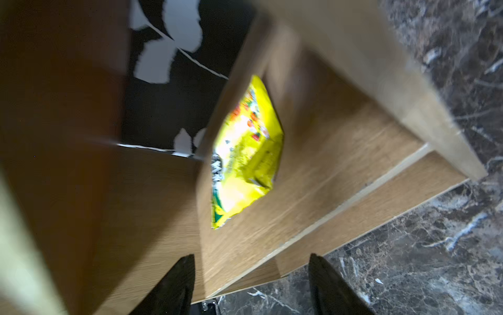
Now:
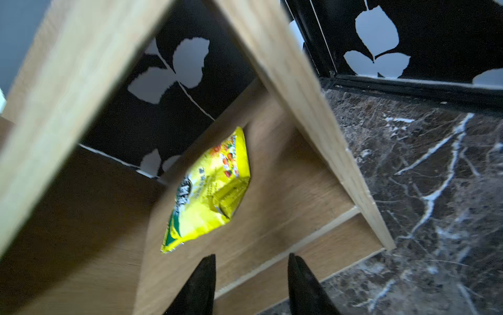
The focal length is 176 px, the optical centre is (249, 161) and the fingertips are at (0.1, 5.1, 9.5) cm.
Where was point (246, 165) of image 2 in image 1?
[275, 121]
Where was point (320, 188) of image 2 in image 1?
[366, 129]
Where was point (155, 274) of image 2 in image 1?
[212, 242]
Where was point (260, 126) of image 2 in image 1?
[277, 68]
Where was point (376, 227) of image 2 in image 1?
[457, 159]
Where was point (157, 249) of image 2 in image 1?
[209, 222]
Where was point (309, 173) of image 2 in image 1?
[347, 113]
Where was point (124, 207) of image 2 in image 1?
[171, 189]
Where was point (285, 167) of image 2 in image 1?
[316, 113]
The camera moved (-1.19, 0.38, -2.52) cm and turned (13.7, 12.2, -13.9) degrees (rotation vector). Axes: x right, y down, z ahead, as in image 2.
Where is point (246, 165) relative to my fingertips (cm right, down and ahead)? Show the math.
Match in image 1: (275, 121)
Lens distortion: small, but non-square pixels can throw off triangulation
Depth by eye ~ 20.5 cm
Right of the camera = (x - centre x) * depth / focal length = (246 - 249) * 20.5 / 176 = -0.3 cm
Down from the camera = (y - centre y) * depth / focal length = (165 - 161) * 20.5 / 176 = 0.5 cm
Offset = (right, down, depth) - fingertips = (-0.3, 0.5, 20.5) - (0.1, 5.1, 9.5) = (-0.4, -4.6, 11.0) cm
Between the fingers? no
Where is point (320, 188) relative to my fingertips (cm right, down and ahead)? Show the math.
Match in image 1: (366, 129)
Lens distortion: small
With the camera's turn undone = (366, 129) rotated by (-13.7, -12.2, 13.9) degrees = (317, 194)
Shift in y = 194 - 188 = 6 px, too small to triangulate
Depth by eye ~ 14.6 cm
Right of the camera ~ 5.9 cm
Down from the camera ~ 2.0 cm
Offset = (right, down, depth) - fingertips = (5.9, 2.0, 14.6) - (0.1, 5.1, 9.5) = (5.8, -3.1, 5.1) cm
Between the fingers? no
